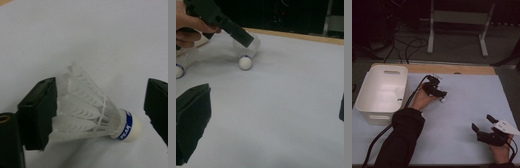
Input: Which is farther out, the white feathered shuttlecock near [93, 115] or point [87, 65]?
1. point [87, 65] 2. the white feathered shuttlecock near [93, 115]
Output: 1. point [87, 65]
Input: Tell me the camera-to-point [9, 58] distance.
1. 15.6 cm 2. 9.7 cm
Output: 1. 15.6 cm
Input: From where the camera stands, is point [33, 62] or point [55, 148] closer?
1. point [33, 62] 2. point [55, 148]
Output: 2. point [55, 148]
